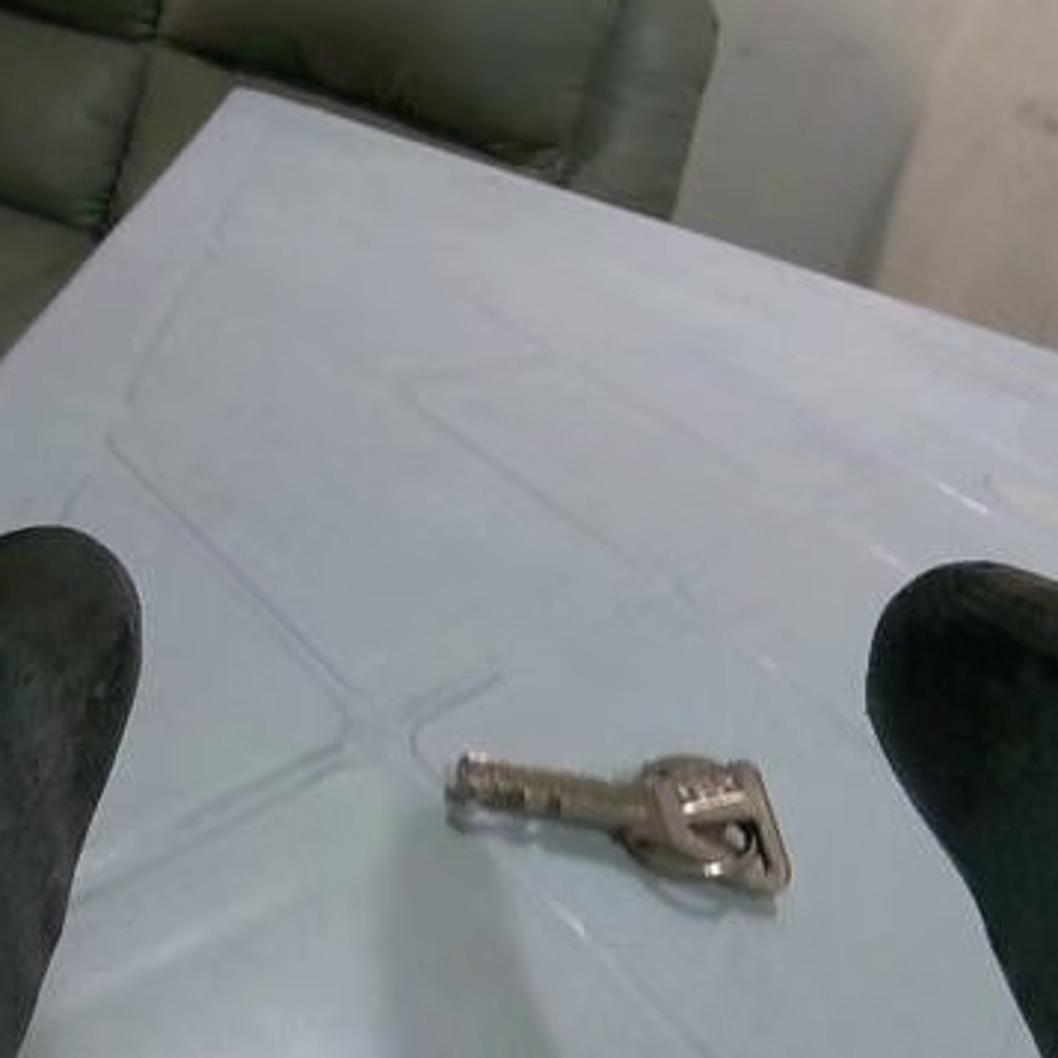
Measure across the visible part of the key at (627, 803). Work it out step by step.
True size ≈ 5.8 cm
Endpoints: (458, 771), (778, 832)
Size in pixels = √((778 - 458)² + (832 - 771)²) = 326 px
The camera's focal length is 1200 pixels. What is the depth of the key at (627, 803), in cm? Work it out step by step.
Depth = focal length × true size / size in pixels = 1200 × 5.8 / 326 = 21.3 cm
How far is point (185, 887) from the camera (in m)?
0.170
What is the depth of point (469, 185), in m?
0.701
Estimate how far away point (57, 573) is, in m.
0.093
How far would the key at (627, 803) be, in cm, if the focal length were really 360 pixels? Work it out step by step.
Depth = focal length × true size / size in pixels = 360 × 5.8 / 326 = 6.4 cm
